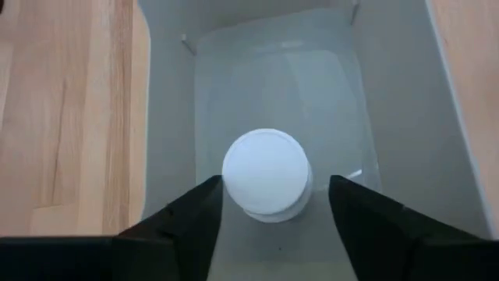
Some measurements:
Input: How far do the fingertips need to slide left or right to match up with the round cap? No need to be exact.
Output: 5 millimetres to the left
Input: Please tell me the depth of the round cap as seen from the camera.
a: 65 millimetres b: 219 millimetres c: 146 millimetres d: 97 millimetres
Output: d
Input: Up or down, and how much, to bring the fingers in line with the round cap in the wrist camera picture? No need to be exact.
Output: 14 millimetres up
